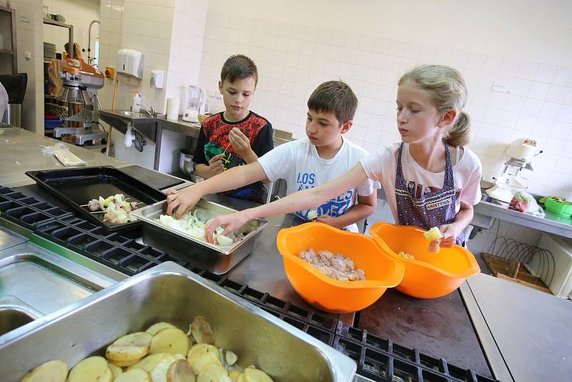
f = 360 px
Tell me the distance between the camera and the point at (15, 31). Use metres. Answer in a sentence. The distance from the camera to the point at (15, 31) is 4.07 meters.
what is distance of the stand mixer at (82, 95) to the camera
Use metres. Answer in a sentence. Along the camera's viewing axis, the stand mixer at (82, 95) is 3.42 meters out.
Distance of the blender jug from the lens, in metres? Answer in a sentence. Looking through the camera, the blender jug is about 3.81 meters away.
